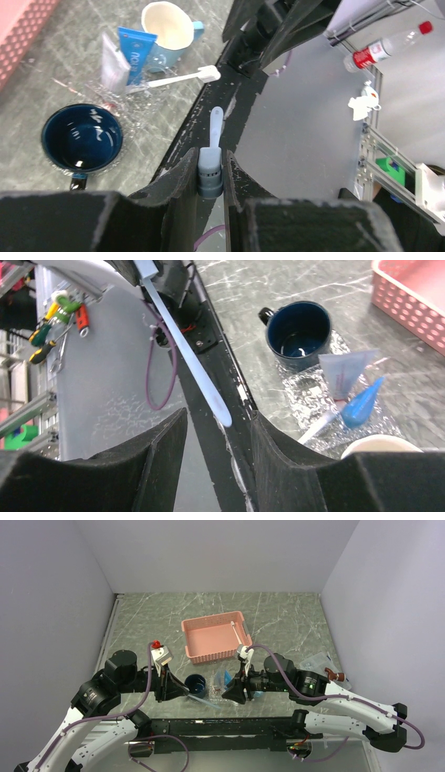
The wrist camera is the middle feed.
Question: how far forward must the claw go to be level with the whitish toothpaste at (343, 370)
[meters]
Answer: 0.082 meters

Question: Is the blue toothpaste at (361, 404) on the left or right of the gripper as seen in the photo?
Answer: right

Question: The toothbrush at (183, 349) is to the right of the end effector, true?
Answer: nope

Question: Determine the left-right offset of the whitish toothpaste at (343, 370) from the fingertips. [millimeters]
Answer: right: 127 millimeters

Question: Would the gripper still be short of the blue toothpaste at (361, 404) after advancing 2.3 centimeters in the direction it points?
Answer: yep

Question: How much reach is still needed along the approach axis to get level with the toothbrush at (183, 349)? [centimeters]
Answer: 7.4 centimeters

